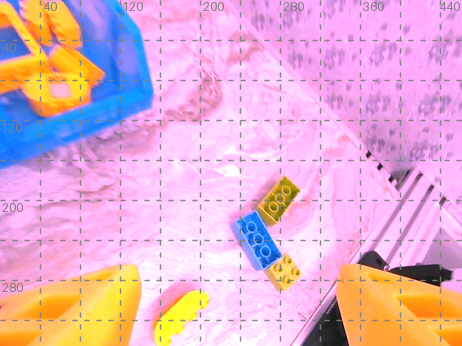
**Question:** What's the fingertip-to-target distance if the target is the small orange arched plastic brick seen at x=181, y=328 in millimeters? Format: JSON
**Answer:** {"value_mm": 207}

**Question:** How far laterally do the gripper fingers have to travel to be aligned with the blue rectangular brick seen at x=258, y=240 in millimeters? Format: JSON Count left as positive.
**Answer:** {"left_mm": -25}

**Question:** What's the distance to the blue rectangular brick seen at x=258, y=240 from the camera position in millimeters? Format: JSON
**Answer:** {"value_mm": 341}

